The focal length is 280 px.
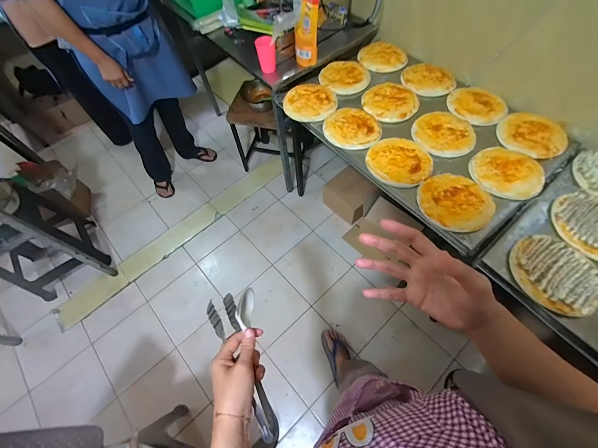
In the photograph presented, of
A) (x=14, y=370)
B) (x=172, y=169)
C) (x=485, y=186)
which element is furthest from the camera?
(x=172, y=169)

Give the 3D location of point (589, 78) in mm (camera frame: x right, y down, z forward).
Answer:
(1021, -511, 989)

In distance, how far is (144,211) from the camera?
5.821 feet

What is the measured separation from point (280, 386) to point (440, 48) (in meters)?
1.627

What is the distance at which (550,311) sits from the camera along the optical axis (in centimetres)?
65.4

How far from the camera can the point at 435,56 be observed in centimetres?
123.5

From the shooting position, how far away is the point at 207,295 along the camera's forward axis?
4.773 feet

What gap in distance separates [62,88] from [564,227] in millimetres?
2521

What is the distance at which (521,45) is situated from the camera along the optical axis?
3.357 feet

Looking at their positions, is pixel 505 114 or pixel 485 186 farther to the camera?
pixel 505 114

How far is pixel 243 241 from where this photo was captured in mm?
1627

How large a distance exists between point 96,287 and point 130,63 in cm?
128.2

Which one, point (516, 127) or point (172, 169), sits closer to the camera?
point (516, 127)

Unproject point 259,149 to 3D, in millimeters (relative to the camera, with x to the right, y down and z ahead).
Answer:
(-273, -516, 1954)

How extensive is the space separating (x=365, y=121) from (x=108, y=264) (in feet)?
5.083

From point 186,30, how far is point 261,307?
5.690 feet

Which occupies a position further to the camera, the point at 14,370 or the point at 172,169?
the point at 172,169

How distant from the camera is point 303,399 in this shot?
48.33 inches

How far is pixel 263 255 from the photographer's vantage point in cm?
157.2

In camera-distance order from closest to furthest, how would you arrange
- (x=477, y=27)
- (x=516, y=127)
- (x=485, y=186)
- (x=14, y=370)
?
(x=485, y=186)
(x=516, y=127)
(x=477, y=27)
(x=14, y=370)

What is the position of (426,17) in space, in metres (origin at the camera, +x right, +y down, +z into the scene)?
(0.521, -0.847, 1.152)

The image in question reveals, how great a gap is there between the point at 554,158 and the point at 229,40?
4.439 feet

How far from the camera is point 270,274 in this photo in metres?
1.504
